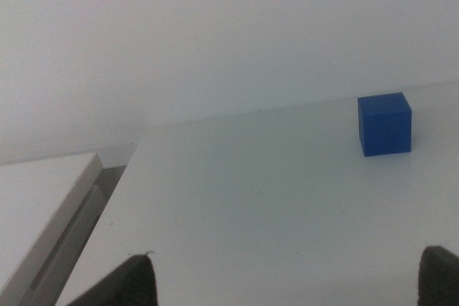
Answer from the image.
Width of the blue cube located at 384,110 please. Around 51 mm
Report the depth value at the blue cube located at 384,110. Around 446 mm
